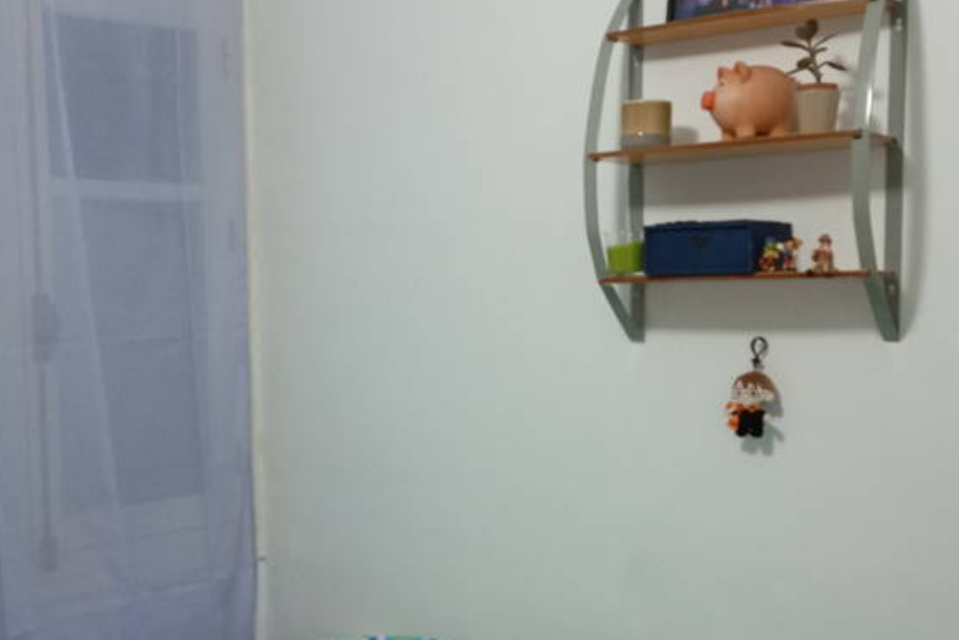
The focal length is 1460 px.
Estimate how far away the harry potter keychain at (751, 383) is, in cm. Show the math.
Edge pixels: (768, 342), (730, 430)
Real size: about 14.8 cm
Size in the image = sqrt((768 - 730)^2 + (430 - 342)^2) = 96 px
Distance = focal length * real size / size in the image = 1460 * 14.8 / 96 = 225.1 cm
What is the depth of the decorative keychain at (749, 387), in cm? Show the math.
Edge pixels: (767, 339), (730, 429)
Real size: about 15.1 cm
Size in the image = sqrt((767 - 730)^2 + (429 - 339)^2) = 97 px
Distance = focal length * real size / size in the image = 1460 * 15.1 / 97 = 227.3 cm
